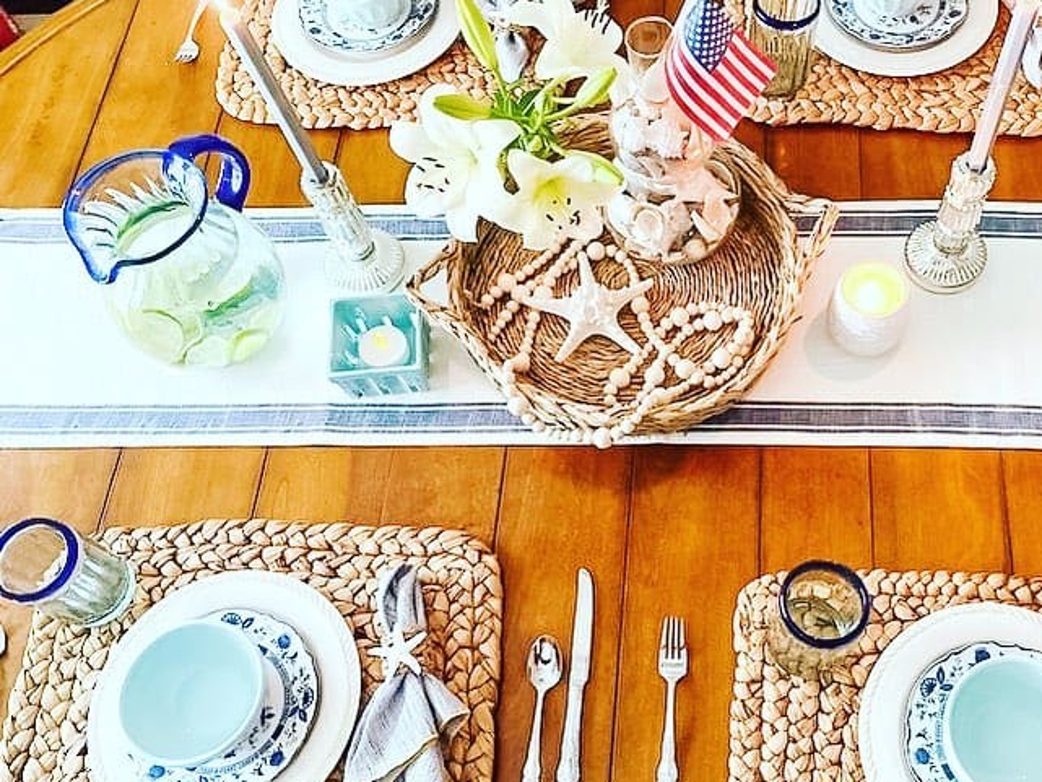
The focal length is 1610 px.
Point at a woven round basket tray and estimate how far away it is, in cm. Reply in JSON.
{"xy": [662, 322], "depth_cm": 181.5}
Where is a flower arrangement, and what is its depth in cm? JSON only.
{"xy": [517, 130], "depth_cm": 153.8}
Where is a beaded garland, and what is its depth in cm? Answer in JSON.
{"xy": [649, 355], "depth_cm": 180.0}
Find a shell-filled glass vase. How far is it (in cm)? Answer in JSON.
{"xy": [665, 166], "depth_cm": 171.3}
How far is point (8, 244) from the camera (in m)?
1.946
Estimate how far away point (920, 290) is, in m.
1.859
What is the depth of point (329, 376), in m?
1.793
